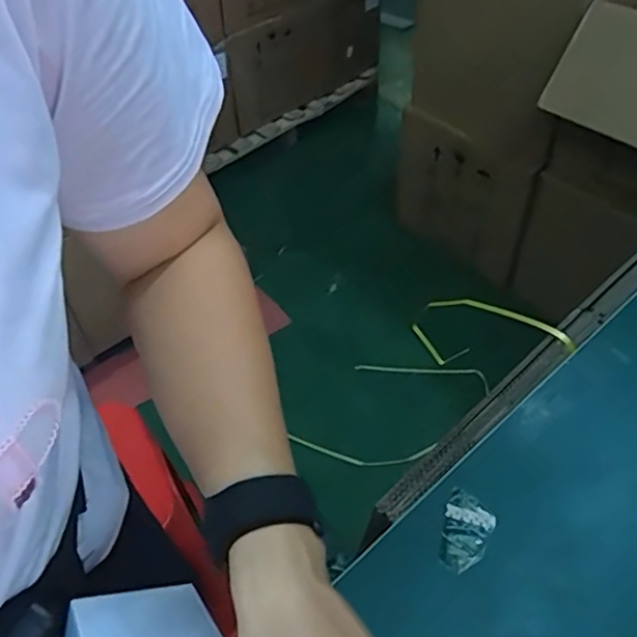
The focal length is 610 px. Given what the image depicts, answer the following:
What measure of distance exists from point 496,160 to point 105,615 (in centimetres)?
149.9

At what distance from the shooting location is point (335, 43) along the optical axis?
2346 mm

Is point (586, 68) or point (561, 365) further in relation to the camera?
point (586, 68)

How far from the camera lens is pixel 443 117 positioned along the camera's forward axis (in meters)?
1.68

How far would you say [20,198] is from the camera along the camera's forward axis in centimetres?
19.8

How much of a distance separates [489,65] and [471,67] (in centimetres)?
6.3

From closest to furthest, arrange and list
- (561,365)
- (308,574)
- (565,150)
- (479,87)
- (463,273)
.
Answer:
1. (308,574)
2. (561,365)
3. (565,150)
4. (479,87)
5. (463,273)

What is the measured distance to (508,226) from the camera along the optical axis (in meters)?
1.66

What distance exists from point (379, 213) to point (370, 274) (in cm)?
27.1

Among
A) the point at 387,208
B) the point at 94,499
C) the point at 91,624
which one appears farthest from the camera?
the point at 387,208

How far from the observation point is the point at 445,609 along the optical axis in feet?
1.73

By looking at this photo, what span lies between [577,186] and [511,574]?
1136mm

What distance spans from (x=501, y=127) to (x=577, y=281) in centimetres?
44.1

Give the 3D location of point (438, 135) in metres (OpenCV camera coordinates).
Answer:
(0.341, -0.522, 1.728)

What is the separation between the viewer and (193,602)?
0.35 m

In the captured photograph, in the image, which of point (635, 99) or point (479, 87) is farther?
point (479, 87)

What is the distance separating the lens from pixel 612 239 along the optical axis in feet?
4.68

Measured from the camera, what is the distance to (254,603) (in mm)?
266

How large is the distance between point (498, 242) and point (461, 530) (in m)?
1.30

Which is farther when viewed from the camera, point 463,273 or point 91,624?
point 463,273

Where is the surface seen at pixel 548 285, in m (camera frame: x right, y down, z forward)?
(0.627, -0.089, 1.654)

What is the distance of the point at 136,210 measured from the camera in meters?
0.30

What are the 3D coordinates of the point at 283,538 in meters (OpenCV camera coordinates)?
(-0.016, 0.102, 0.280)
